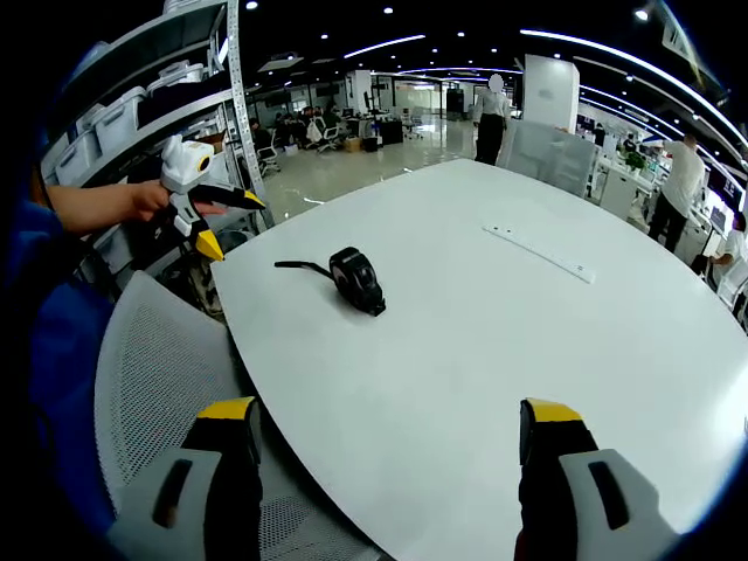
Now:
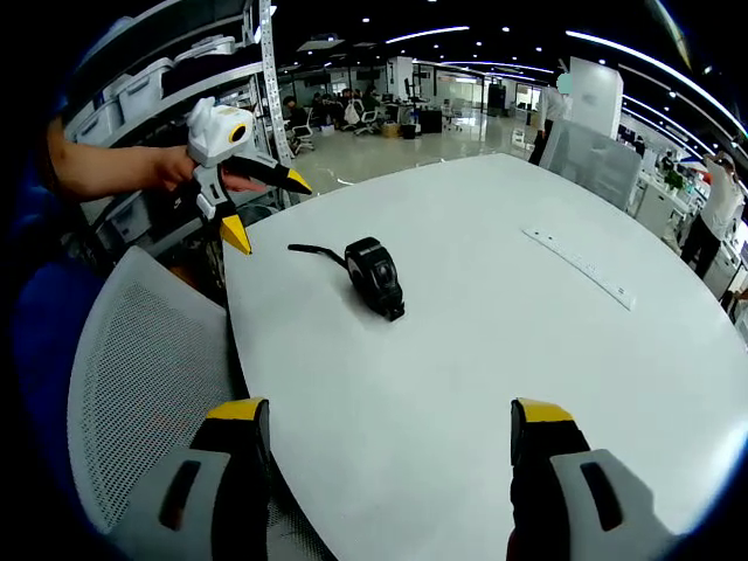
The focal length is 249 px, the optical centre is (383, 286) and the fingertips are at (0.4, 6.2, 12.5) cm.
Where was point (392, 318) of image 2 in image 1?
[376, 314]
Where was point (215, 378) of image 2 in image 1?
[226, 386]
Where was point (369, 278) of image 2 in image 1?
[353, 281]
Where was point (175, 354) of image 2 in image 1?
[187, 366]
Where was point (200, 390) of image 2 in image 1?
[215, 397]
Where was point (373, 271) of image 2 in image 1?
[356, 274]
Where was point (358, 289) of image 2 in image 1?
[343, 294]
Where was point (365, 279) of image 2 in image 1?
[349, 283]
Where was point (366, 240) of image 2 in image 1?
[346, 249]
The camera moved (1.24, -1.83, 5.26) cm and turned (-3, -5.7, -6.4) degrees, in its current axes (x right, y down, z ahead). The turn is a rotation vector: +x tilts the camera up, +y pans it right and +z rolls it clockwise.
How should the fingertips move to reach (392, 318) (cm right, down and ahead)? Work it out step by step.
Match in image 1: (376, 314)
Lens distortion: small
Without the rotation = (376, 314) rotated by (3, 5.7, 6.4) degrees = (398, 301)
Parallax in y = 301 − 318 = -17 px
Pixels from centre = 301 − 286 = 15 px
Depth = (focal length × move down − pixels from centre × move ahead) ÷ parallax = (249 × (-1.83) − 15 × 5.26) ÷ (-17) = (-455.67 − 78.9) ÷ (-17) = -534.57 ÷ (-17) = 31.4 cm
Right of the camera = (x − centre x) × depth ÷ focal length = (392 − 383) × 31.4 ÷ 249 = 1.1 cm
Down from the camera = (y − centre y) × depth ÷ focal length = (318 − 286) × 31.4 ÷ 249 = 4.0 cm
From the fingertips = (right, down, depth) − fingertips = (1.1, 4.0, 31.4) − (0.4, 6.2, 12.5) = (0.7, -2.2, 18.9) cm
Is that point where the fingertips would close? no
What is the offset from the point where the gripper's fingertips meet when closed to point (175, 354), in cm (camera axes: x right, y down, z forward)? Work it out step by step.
Match in image 1: (187, 366)
Lens distortion: too large to triangulate
Estimated depth ≈ 21.0 cm
Right of the camera ≈ -24.6 cm
Down from the camera ≈ 8.1 cm
From the fingertips = (right, down, depth) − fingertips = (-24.6, 8.1, 21.0) − (0.4, 6.2, 12.5) = (-25.0, 1.9, 8.5) cm
Is that point where the fingertips would close? no
